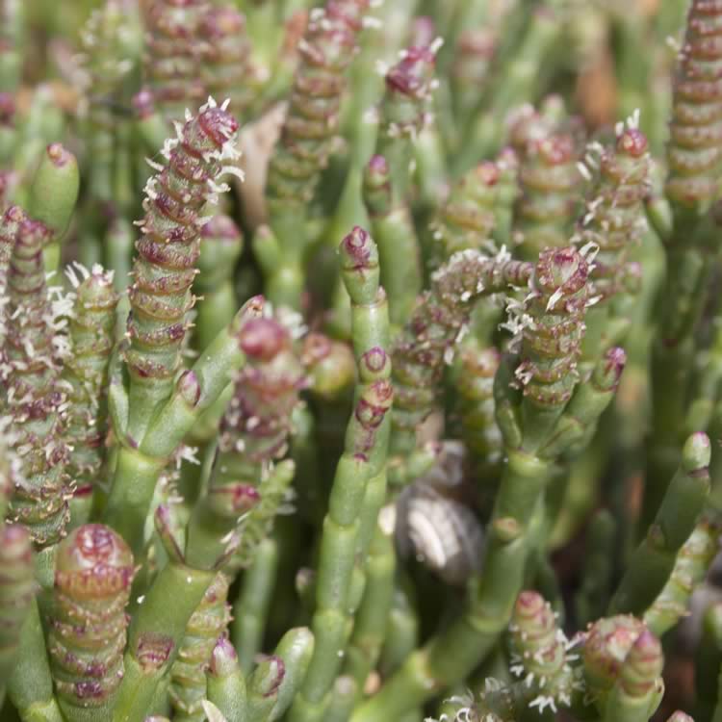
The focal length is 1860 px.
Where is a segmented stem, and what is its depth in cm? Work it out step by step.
Position in the image: (171, 255)
Opposite edges: (131, 434), (209, 102)
Size in the image = √((209 − 131)² + (434 − 102)²) = 341 px
Real size ≈ 2.5 cm
Distance from the camera = focal length × real size ÷ size in the image = 1860 × 2.5 ÷ 341 = 13.6 cm
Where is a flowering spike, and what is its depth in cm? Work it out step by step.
Position in the image: (35, 389)
Opposite edges: (26, 219), (43, 545)
Size in the image = √((43 − 26)² + (545 − 219)²) = 326 px
Real size ≈ 2.3 cm
Distance from the camera = focal length × real size ÷ size in the image = 1860 × 2.3 ÷ 326 = 13.1 cm
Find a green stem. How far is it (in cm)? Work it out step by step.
Position in the image: (667, 531)
Opposite edges: (627, 612), (708, 437)
Size in the image = √((708 − 627)² + (612 − 437)²) = 193 px
Real size ≈ 1.6 cm
Distance from the camera = focal length × real size ÷ size in the image = 1860 × 1.6 ÷ 193 = 15.4 cm
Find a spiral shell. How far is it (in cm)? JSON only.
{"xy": [439, 532], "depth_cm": 16.9}
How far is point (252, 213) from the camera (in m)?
0.20
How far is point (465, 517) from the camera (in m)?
0.17
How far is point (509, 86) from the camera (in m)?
0.22
